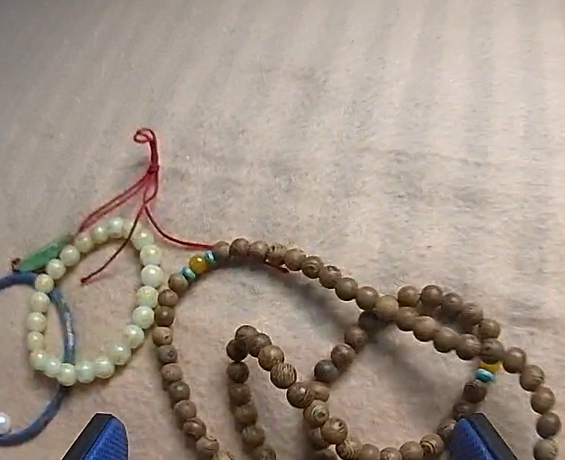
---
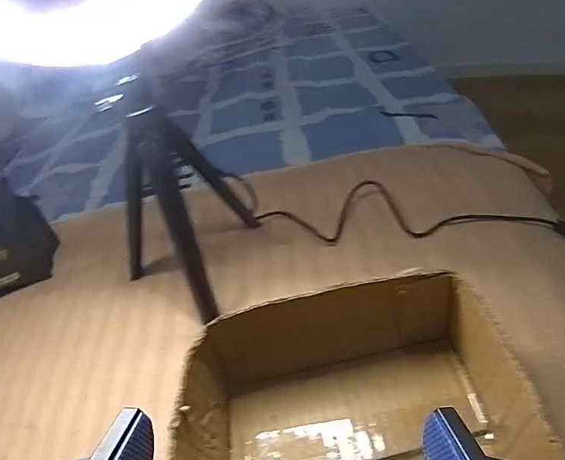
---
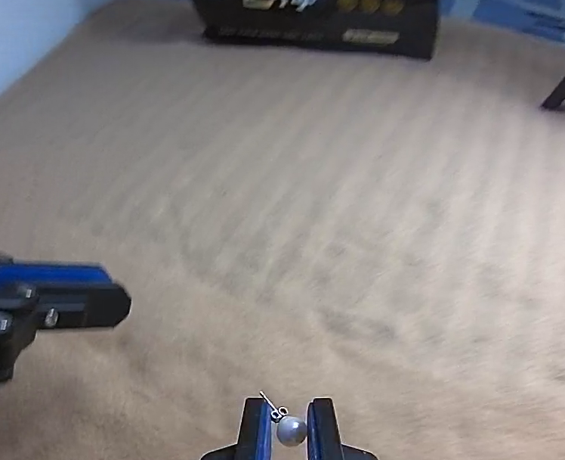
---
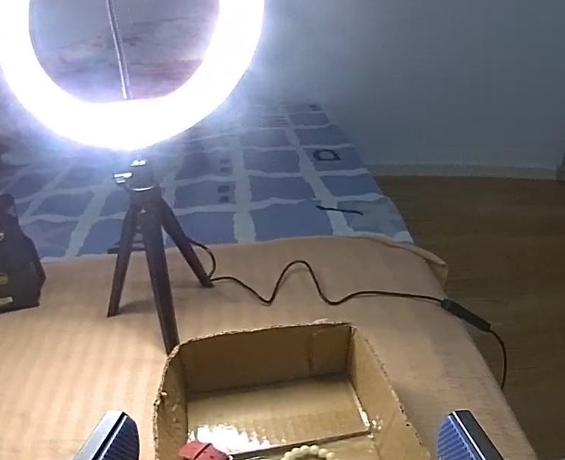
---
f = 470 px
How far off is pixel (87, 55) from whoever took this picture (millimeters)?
About 389 millimeters

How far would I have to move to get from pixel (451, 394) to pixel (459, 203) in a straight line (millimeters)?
About 1339 millimeters

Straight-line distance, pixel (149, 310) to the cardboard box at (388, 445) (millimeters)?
About 332 millimeters

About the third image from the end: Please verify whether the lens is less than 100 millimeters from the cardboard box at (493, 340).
No

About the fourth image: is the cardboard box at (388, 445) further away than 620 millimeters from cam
No

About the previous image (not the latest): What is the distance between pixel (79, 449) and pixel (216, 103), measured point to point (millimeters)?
About 282 millimeters

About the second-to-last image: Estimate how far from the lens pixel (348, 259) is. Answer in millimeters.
About 245 millimeters

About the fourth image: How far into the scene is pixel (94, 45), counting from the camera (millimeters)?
About 385 millimeters

